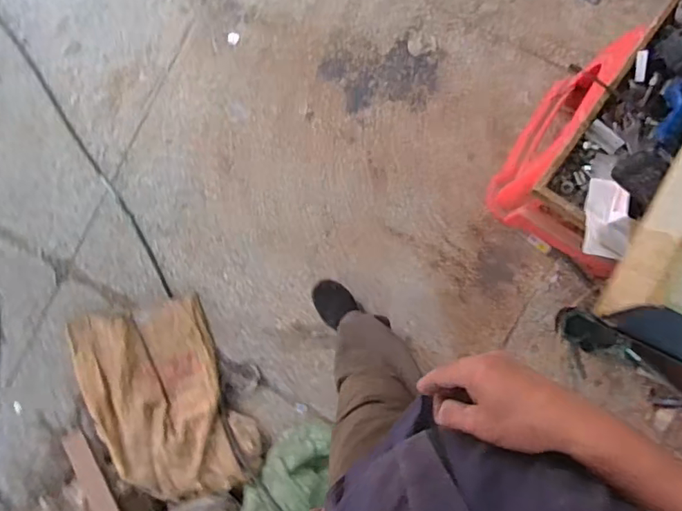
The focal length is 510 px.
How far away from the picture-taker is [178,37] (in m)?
1.549

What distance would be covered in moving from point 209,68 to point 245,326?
0.765 meters

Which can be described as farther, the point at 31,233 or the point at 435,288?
the point at 31,233

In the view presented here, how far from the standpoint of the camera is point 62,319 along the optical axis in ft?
5.219

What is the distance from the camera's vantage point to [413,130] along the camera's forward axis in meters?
1.443

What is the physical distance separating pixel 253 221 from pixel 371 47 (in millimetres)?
592

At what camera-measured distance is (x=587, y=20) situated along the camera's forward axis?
54.98 inches

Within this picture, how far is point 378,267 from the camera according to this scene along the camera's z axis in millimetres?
1455

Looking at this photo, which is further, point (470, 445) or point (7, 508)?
point (7, 508)

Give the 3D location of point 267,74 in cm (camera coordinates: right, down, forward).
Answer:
(-21.1, -52.0, 150.7)

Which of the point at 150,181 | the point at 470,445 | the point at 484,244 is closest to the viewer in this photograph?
the point at 470,445

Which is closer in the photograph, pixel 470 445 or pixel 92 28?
pixel 470 445

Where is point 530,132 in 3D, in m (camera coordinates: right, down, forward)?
(0.463, -0.297, 1.246)

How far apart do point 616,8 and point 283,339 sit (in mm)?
1291

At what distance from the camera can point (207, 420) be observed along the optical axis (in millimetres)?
1449

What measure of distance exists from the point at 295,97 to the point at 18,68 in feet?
2.879

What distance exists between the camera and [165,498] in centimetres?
142.6

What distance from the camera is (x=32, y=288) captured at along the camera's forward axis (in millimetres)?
1600

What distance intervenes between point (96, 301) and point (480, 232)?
3.858 ft

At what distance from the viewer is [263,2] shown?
1507 mm

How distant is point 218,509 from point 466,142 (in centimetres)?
124.0

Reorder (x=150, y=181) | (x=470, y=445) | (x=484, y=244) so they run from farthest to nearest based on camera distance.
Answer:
(x=150, y=181) → (x=484, y=244) → (x=470, y=445)

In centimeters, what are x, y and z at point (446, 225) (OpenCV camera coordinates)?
(29.9, -8.3, 143.3)
